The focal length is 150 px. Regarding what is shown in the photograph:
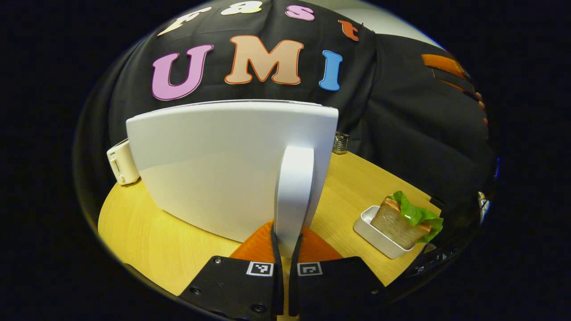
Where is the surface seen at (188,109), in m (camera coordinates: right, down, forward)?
(-0.082, -0.052, 0.092)

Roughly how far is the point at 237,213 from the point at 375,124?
98.1cm

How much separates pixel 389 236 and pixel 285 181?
24.5 cm

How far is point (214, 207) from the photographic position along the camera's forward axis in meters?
0.148

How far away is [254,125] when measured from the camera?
93 mm

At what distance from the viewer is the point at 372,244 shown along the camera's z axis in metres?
0.203

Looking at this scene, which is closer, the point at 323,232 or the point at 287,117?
the point at 287,117

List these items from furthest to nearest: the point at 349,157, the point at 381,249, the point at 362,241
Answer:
the point at 349,157
the point at 362,241
the point at 381,249

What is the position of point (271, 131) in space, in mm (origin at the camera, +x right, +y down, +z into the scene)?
(-10, -25, 94)

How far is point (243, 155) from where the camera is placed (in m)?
0.106

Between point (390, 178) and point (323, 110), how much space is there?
0.578m

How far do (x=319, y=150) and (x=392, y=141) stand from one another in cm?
89.7

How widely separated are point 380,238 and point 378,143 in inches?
32.36

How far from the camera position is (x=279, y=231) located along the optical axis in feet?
0.342

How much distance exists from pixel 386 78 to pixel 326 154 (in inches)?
38.01

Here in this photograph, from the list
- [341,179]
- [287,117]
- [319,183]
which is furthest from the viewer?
[341,179]

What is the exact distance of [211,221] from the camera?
17.0cm

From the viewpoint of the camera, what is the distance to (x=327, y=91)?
657mm

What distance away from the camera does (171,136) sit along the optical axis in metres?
0.106

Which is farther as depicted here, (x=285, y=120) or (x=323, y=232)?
(x=323, y=232)

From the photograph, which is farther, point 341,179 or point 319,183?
point 341,179

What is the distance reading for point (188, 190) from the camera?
0.141 m

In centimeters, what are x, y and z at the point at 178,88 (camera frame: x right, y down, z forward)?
(-44.8, -36.0, 38.8)
